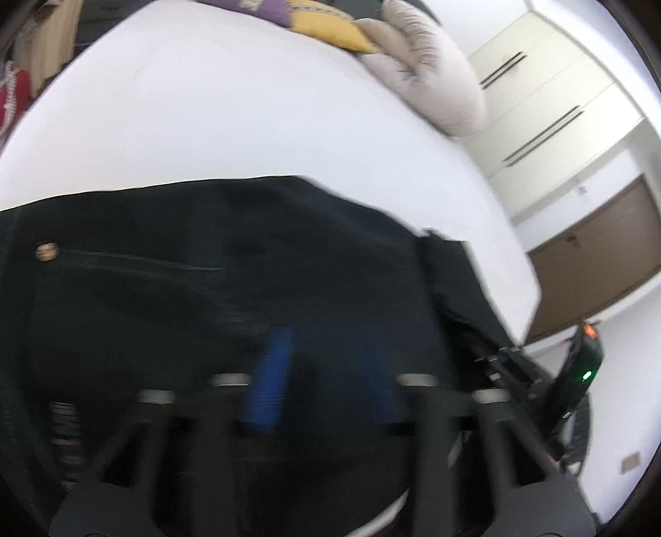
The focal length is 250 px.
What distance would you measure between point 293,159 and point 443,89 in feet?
3.137

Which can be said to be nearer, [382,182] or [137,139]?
[137,139]

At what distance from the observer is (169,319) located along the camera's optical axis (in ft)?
0.379

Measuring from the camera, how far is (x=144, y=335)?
0.104m

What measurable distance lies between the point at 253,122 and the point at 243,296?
22.5 centimetres

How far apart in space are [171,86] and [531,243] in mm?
2505

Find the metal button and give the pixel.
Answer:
(46, 251)

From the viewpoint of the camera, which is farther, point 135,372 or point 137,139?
point 137,139

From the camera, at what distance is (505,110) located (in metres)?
1.473

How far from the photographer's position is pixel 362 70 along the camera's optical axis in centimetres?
84.0

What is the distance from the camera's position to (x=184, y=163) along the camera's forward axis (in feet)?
0.603

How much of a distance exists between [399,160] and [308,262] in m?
0.404

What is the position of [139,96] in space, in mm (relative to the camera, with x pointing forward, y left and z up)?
(178, 204, 193)

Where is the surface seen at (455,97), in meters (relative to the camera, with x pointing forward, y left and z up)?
(0.805, -0.568, 0.737)

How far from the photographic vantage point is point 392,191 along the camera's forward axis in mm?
381

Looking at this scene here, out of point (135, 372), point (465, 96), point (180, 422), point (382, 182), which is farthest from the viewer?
point (465, 96)

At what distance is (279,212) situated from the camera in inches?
7.61

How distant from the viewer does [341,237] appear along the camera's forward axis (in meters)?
0.213
